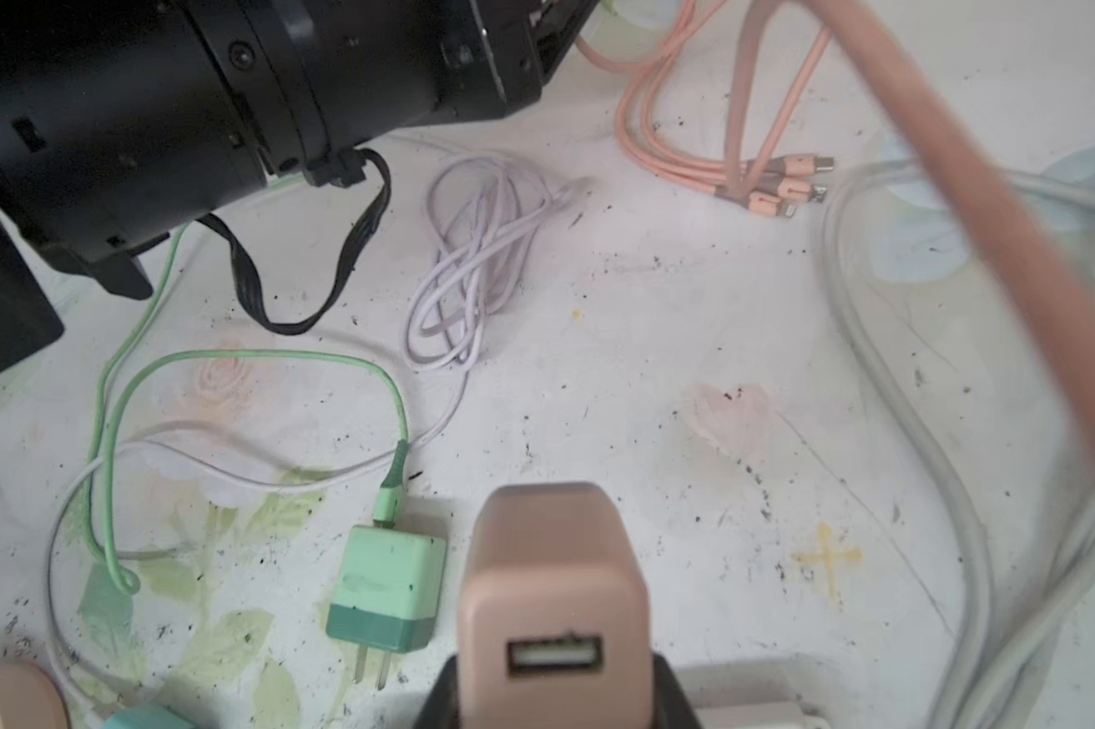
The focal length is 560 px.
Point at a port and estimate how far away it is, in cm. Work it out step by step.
Location: (553, 655)
Edge pixels: (507, 657), (603, 651)
Apparent span = √((603 - 507)² + (657 - 651)²) = 96 px
True span ≈ 1.3 cm
Depth = focal length × true span / apparent span = 560 × 1.3 / 96 = 7.6 cm
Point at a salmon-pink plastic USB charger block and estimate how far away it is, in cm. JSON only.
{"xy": [549, 580], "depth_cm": 7.3}
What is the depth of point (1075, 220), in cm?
23.9
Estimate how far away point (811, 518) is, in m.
0.231
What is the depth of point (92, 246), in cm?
13.5
